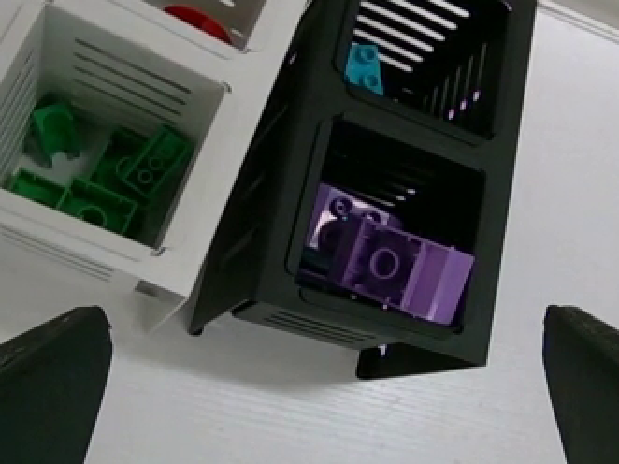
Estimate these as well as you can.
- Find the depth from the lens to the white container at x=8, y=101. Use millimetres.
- about 291 mm
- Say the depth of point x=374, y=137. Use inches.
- about 12.6 in
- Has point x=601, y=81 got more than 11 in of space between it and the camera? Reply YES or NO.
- YES
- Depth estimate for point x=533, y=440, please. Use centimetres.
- about 45.1 cm
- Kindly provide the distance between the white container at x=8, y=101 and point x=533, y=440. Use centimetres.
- about 35.4 cm
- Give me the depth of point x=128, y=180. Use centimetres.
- about 35.3 cm
